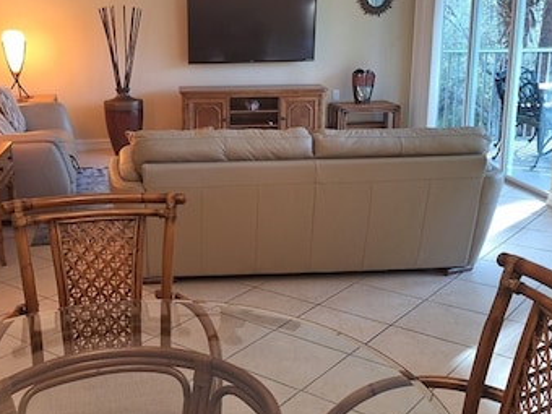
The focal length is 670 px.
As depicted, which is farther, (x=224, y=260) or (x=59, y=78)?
(x=59, y=78)

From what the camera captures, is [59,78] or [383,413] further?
[59,78]

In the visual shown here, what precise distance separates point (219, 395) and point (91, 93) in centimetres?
573

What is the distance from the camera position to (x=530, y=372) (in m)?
1.30

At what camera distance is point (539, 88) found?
18.5 feet

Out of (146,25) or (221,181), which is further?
(146,25)

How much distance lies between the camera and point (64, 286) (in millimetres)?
1955

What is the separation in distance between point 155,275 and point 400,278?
1.29m

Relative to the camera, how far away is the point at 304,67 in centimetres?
706

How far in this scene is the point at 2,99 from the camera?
16.6ft

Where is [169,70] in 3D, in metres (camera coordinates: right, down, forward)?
(-1.11, -1.42, 6.84)

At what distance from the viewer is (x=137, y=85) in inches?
269

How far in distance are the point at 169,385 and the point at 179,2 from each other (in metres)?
5.69

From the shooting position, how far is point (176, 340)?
6.25ft

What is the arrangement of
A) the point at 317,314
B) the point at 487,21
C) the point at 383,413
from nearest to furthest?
the point at 383,413 → the point at 317,314 → the point at 487,21

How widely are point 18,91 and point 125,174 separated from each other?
381cm

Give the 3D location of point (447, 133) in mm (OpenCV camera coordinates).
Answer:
(840, -365, 3414)

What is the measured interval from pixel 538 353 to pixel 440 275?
2424 mm

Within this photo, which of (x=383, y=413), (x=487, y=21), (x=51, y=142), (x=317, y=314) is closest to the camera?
(x=383, y=413)

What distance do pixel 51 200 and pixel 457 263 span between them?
93.4 inches

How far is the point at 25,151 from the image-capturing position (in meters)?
4.07

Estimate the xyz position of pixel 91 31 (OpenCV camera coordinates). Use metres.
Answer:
(-1.87, -1.78, 6.60)

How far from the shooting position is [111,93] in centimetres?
679
